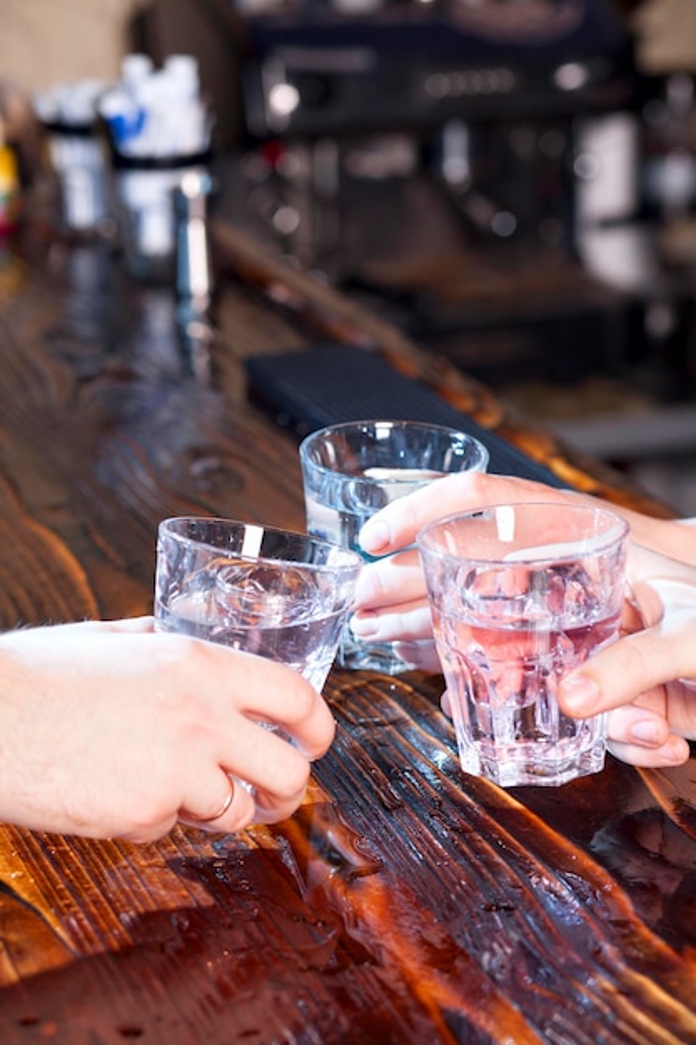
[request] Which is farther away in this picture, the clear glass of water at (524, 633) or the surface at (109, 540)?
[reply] surface at (109, 540)
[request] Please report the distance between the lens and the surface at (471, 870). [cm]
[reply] 73.5
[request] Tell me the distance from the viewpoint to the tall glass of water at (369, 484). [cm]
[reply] 85.5
